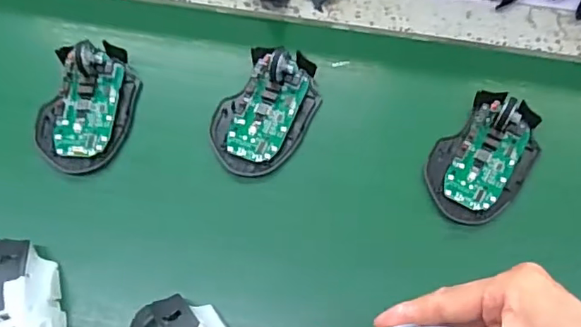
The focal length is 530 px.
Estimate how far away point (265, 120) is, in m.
0.428
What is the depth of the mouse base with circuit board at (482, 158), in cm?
42.9
